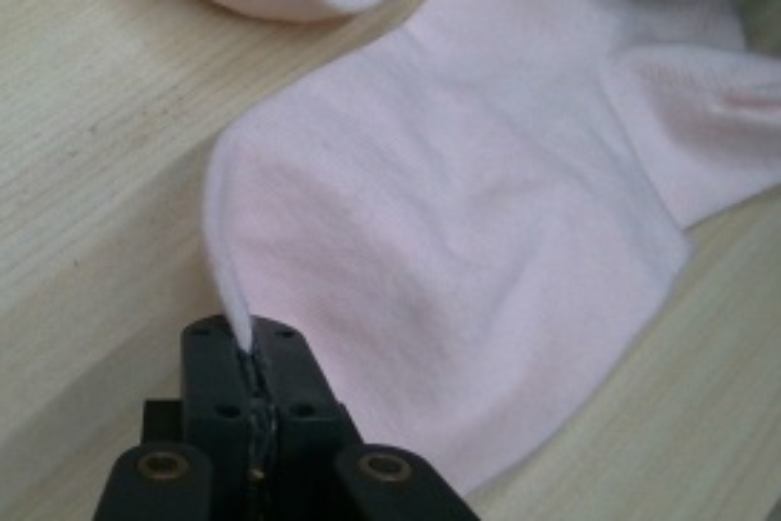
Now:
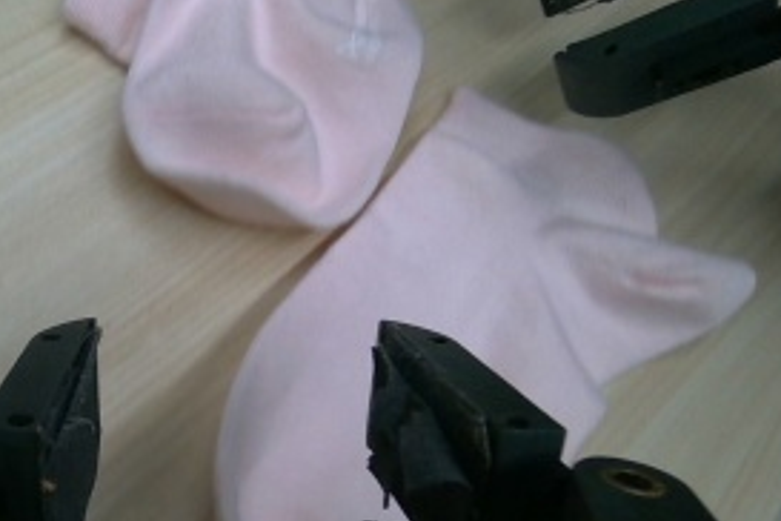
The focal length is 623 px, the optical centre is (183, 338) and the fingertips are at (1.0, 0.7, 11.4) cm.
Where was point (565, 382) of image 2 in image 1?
[640, 218]
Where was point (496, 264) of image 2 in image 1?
[558, 86]
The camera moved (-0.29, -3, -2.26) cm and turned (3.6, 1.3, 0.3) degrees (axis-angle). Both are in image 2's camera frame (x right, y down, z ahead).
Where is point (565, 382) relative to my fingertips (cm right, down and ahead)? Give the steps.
Same point in image 1: (640, 218)
Lens distortion: small
With the camera's turn undone = (640, 218) rotated by (-3.6, -1.3, -0.3) degrees = (614, 257)
Parallax in y = 257 - 382 = -125 px
Pixels from centre = 257 - 338 = -81 px
Depth = (focal length × move down - pixels from centre × move ahead) / parallax = (623 × (-3) - (-81) × (-2.26)) / (-125) = (-1869 - 183.06) / (-125) = -2052.06 / (-125) = 16.4 cm
Right of the camera = (x - centre x) × depth / focal length = (565 - 183) × 16.4 / 623 = 10.1 cm
Down from the camera = (y - centre y) × depth / focal length = (382 - 338) × 16.4 / 623 = 1.2 cm
From the fingertips = (right, down, depth) - fingertips = (10.1, 1.2, 16.4) - (1.0, 0.7, 11.4) = (9.1, 0.5, 5.0) cm
Between the fingers? no
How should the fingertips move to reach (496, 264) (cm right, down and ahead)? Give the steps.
Same point in image 1: (558, 86)
Lens distortion: small
With the camera's turn undone = (558, 86) rotated by (-3.6, -1.3, -0.3) degrees = (530, 132)
Parallax in y = 132 - 264 = -132 px
Pixels from centre = 132 - 338 = -206 px
Depth = (focal length × move down - pixels from centre × move ahead) / parallax = (623 × (-3) - (-206) × (-2.26)) / (-132) = (-1869 - 465.56) / (-132) = -2334.56 / (-132) = 17.7 cm
Right of the camera = (x - centre x) × depth / focal length = (496 - 183) × 17.7 / 623 = 8.9 cm
Down from the camera = (y - centre y) × depth / focal length = (264 - 338) × 17.7 / 623 = -2.1 cm
From the fingertips = (right, down, depth) - fingertips = (8.9, -2.1, 17.7) - (1.0, 0.7, 11.4) = (7.9, -2.8, 6.3) cm
Between the fingers? no
